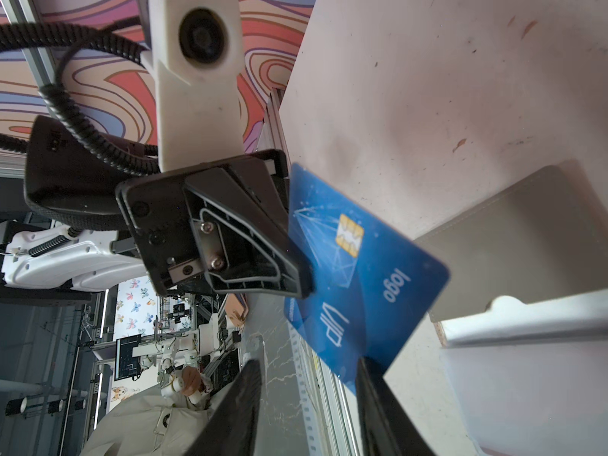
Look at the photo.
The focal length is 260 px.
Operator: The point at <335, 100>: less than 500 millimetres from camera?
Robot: Yes
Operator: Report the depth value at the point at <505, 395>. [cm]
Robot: 14.2 centimetres
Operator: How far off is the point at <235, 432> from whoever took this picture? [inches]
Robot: 2.5 inches
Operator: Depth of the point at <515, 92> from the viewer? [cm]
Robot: 14.3 centimetres
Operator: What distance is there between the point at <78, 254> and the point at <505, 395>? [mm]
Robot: 408 millimetres
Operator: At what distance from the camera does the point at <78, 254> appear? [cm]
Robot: 29.8 centimetres
